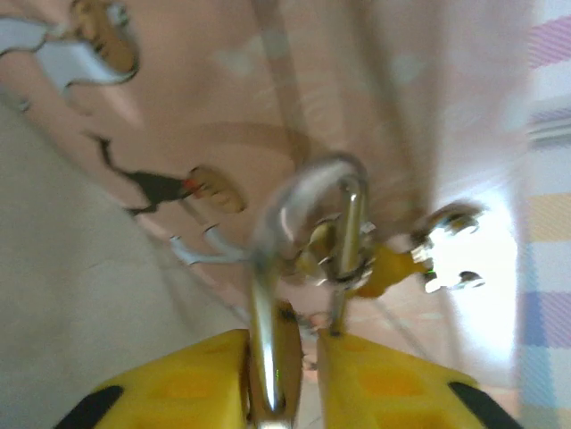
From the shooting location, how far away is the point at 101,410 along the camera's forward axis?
56 mm

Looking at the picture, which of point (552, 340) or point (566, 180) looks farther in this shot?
point (566, 180)

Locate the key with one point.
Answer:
[393,268]

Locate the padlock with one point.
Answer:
[272, 357]

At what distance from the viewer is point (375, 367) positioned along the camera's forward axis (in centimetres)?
7.0

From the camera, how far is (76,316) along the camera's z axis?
0.252ft

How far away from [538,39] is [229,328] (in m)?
0.598

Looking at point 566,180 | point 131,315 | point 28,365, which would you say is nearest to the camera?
point 28,365

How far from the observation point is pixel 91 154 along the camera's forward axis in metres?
0.083

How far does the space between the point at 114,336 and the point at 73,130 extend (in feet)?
0.162

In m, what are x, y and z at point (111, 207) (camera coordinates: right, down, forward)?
(-0.042, -0.002, 0.087)

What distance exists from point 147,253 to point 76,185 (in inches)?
1.01

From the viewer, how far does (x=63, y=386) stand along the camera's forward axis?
73 mm

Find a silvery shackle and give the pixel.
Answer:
(330, 174)

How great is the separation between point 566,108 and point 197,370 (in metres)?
0.785

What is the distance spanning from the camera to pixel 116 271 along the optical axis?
0.283 feet

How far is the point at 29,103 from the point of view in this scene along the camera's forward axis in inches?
2.83

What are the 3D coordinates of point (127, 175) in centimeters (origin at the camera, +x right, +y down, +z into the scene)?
(-4.0, -1.0, 9.1)

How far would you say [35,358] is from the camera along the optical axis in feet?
0.227

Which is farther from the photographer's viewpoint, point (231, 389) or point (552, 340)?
point (552, 340)
